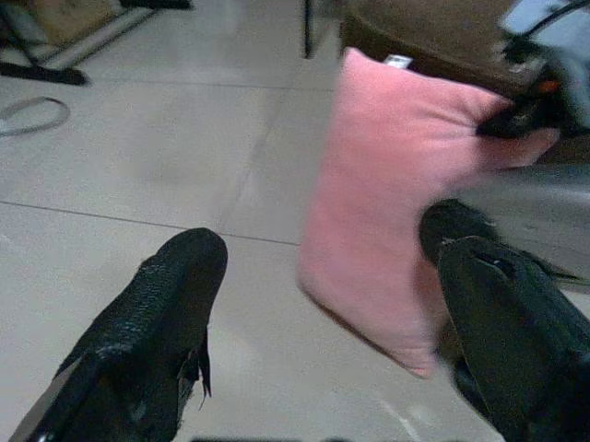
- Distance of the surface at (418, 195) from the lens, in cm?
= 41.8
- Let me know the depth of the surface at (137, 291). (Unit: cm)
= 6.8
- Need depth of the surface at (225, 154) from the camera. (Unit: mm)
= 880
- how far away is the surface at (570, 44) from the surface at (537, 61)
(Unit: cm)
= 2.4
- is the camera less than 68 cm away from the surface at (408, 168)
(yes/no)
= yes
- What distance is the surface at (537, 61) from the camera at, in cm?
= 27.6
